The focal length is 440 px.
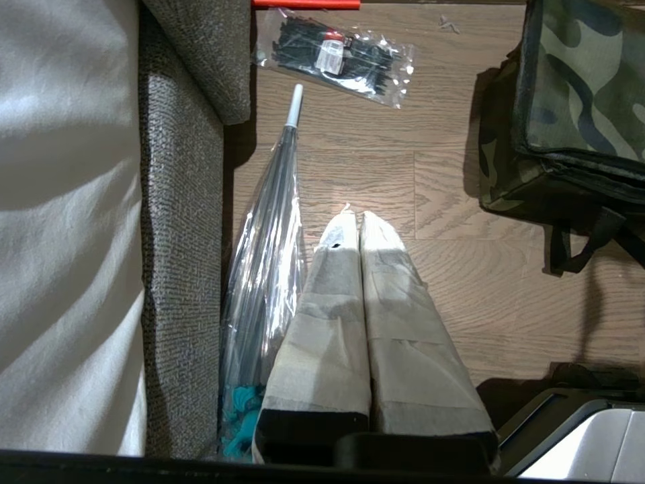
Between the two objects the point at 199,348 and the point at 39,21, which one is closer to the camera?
the point at 39,21

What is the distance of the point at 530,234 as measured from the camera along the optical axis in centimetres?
64.0

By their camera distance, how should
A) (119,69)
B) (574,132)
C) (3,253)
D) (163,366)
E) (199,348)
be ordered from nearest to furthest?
1. (3,253)
2. (119,69)
3. (163,366)
4. (199,348)
5. (574,132)

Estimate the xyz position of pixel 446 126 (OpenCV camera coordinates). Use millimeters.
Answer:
(184, -173, 659)

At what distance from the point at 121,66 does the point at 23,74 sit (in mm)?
94

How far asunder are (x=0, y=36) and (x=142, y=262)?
0.536 ft

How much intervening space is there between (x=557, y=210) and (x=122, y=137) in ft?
1.789

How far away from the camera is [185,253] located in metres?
0.371

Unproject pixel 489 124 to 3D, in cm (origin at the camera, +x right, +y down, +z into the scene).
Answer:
(23.2, -16.4, 61.3)

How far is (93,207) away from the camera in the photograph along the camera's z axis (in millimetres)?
233

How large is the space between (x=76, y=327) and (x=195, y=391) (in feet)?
0.677

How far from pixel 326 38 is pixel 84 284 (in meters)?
0.562

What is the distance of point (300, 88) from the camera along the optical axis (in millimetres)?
655

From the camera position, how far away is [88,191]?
0.751ft

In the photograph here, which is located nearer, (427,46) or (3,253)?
(3,253)

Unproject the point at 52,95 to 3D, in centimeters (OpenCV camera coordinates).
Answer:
(-12.6, -6.8, 19.9)

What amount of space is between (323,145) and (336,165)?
3.6 cm

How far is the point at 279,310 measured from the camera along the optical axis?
1.882 feet

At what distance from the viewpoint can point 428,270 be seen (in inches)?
24.97

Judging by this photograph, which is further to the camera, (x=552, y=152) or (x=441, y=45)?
(x=441, y=45)

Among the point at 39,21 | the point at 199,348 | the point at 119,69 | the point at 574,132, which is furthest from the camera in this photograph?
the point at 574,132

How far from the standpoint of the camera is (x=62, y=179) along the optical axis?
0.676ft

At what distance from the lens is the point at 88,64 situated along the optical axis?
9.13 inches
